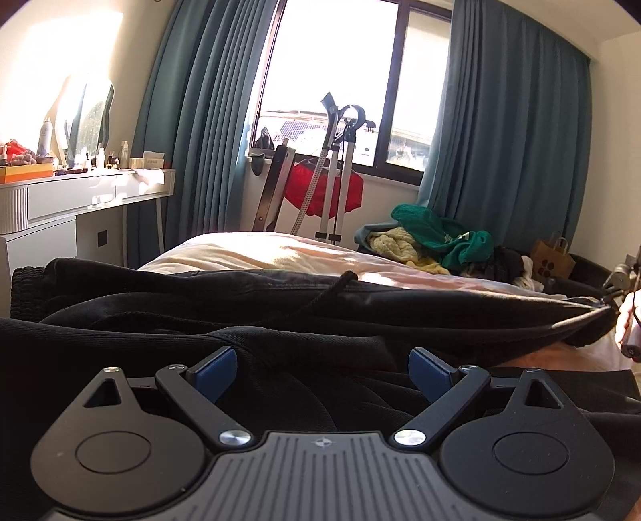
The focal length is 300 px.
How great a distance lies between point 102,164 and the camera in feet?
3.78

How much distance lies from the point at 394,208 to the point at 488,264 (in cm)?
67.5

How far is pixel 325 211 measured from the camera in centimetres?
135.8

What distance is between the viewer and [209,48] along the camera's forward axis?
1374mm

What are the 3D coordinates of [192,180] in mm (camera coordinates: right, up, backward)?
(-818, 606, -1644)

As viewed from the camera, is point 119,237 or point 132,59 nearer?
point 132,59

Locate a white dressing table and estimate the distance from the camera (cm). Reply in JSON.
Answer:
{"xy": [80, 196], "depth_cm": 84.0}

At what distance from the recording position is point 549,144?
145.0 cm

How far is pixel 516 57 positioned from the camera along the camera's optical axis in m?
1.26

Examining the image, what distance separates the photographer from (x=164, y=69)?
4.537ft

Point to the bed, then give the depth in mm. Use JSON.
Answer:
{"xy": [256, 256], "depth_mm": 519}

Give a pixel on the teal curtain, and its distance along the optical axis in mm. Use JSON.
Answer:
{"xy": [500, 120], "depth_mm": 1432}

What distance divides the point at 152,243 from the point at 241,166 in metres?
0.77

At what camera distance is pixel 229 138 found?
5.088 feet

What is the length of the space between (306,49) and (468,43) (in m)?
1.08

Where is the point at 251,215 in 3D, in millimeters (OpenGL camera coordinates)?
(-447, 387, -1757)

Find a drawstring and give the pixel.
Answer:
(332,288)

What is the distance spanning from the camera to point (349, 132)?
106.4 cm

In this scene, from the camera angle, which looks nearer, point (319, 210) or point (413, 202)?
point (319, 210)

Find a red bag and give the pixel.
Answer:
(320, 189)

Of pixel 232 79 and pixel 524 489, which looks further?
pixel 232 79

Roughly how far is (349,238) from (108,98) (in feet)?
5.51
